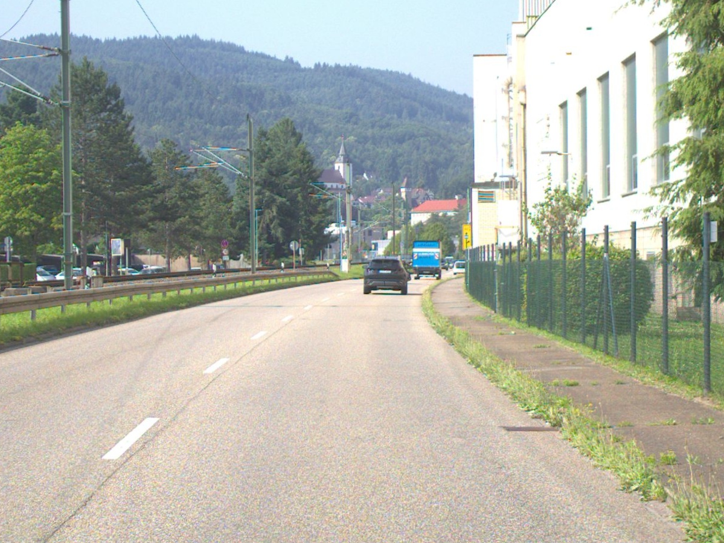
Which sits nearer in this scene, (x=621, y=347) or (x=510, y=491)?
(x=510, y=491)

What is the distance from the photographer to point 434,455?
16.3 m

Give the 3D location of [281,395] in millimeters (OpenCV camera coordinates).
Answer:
(-905, 1381, 23059)

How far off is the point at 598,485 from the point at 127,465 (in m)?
3.46

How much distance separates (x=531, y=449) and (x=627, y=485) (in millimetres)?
2690

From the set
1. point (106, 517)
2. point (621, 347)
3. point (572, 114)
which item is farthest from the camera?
point (572, 114)

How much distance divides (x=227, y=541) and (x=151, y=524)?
0.86 metres

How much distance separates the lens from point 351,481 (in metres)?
14.4

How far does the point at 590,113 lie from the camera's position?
73662mm

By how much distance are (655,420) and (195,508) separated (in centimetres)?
682

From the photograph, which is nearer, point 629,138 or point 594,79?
point 629,138

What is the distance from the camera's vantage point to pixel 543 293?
43.1 metres

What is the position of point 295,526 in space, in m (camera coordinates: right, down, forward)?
(-0.38, 1.46, 11.94)

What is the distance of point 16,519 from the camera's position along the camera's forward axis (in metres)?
12.0

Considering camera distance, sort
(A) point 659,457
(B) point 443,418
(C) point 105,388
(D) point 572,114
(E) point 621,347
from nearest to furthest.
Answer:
(A) point 659,457
(B) point 443,418
(C) point 105,388
(E) point 621,347
(D) point 572,114

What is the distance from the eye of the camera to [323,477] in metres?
14.5

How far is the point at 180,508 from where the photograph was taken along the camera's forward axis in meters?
12.7

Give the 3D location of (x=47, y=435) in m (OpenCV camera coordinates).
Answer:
(-2.66, 1.38, 17.45)

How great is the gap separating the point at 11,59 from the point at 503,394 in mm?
43010

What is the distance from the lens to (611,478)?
14803 mm

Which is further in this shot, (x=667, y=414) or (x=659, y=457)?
(x=667, y=414)

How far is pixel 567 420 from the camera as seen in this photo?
19.6 metres

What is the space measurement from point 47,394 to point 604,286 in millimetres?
11380
